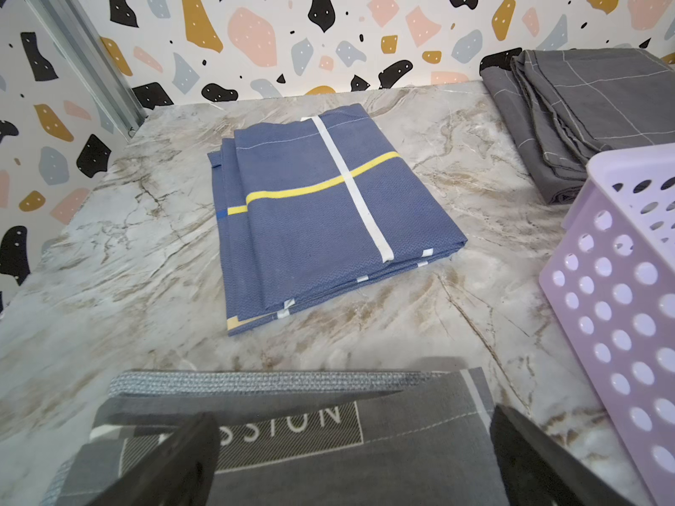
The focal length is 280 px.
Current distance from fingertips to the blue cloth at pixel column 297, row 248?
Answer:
0.136m
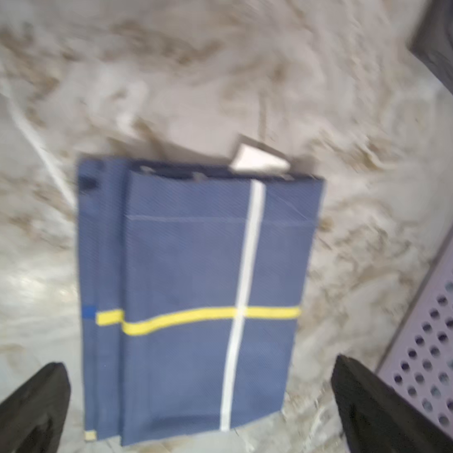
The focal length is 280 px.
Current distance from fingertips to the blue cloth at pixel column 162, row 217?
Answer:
0.104m
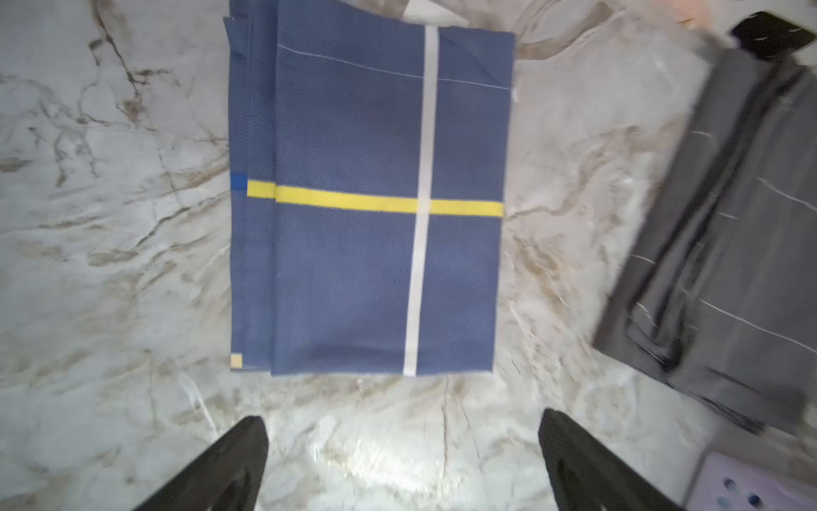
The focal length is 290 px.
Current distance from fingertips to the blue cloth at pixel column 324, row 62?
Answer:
0.189m
